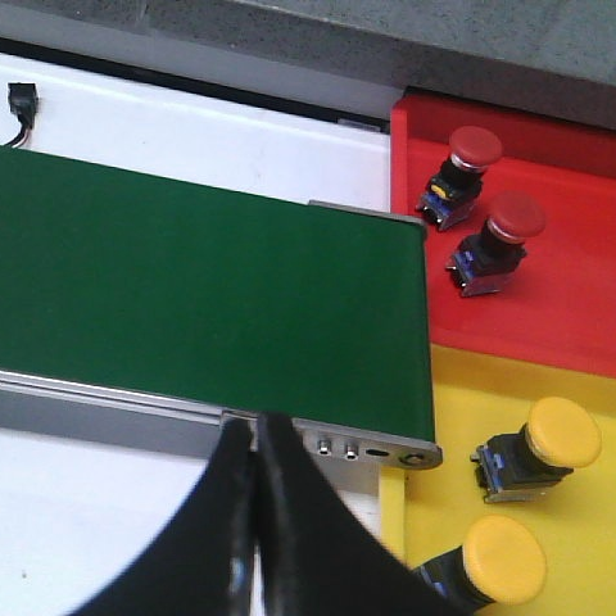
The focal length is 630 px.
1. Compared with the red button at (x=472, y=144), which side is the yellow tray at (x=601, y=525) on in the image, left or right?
right
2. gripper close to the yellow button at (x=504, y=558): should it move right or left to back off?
left
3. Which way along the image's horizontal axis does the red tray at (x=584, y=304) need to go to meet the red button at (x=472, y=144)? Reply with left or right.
left
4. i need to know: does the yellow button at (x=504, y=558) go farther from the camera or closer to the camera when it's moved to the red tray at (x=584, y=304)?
farther
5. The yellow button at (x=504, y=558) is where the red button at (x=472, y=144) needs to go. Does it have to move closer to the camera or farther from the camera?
closer
